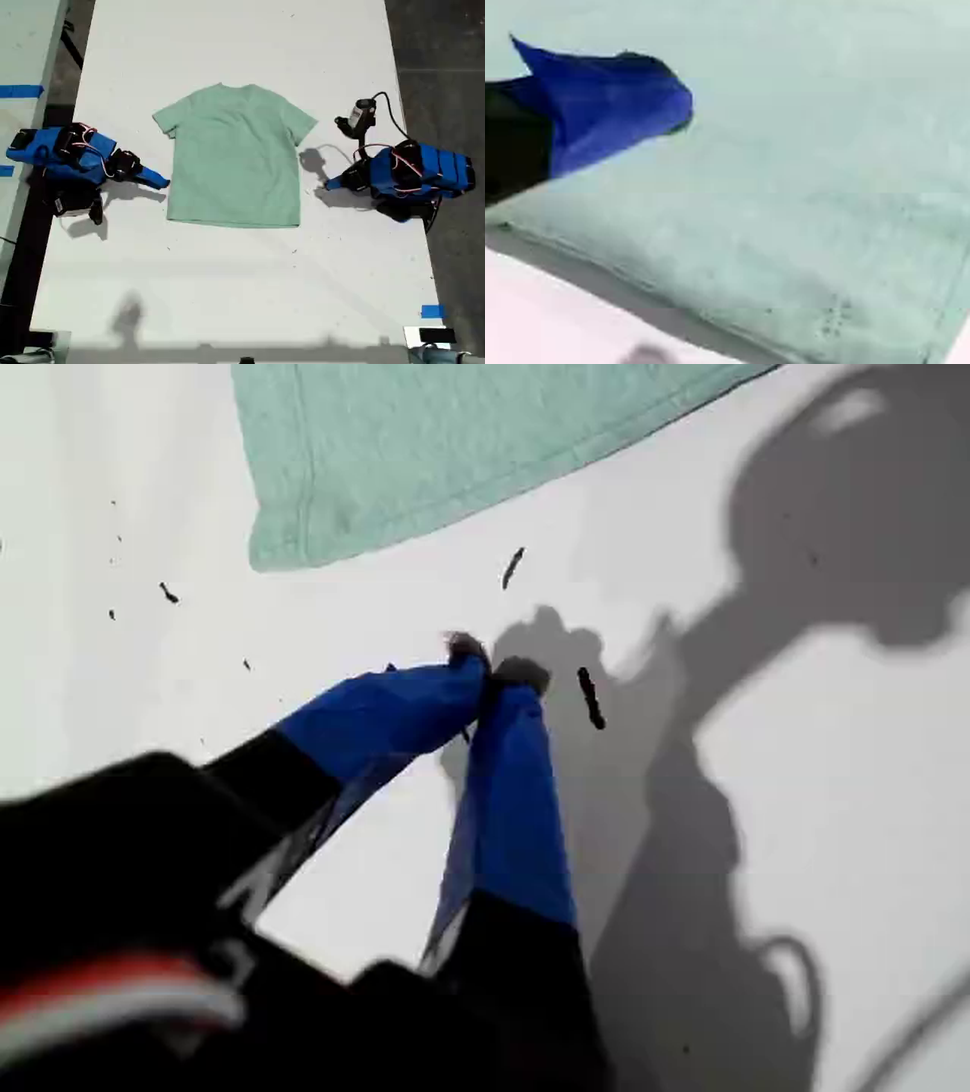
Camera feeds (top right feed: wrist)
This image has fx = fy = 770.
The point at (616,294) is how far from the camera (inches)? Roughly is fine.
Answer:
About 7 in from the camera.
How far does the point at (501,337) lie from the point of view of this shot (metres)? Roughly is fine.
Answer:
That's 0.18 m.
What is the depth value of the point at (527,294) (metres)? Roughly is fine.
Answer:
About 0.19 m from the camera.
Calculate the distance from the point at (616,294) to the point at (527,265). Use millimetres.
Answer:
Around 24 mm.
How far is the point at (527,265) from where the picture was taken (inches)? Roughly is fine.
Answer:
It's 8 in away.
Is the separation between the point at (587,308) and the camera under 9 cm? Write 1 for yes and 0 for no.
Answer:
0
